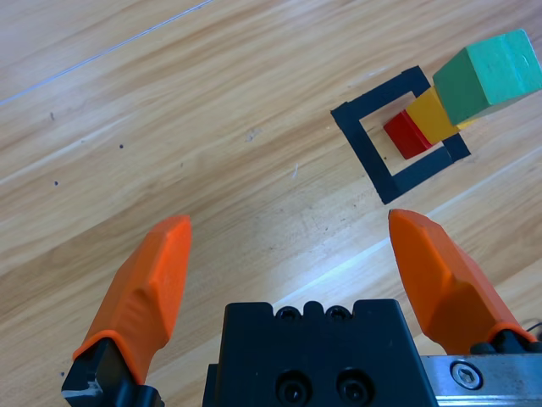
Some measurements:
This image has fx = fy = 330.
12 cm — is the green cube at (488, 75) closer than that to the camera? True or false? False
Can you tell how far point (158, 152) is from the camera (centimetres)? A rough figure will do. 31 cm
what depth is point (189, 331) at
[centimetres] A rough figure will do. 30 cm
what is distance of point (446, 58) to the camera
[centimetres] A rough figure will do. 33 cm
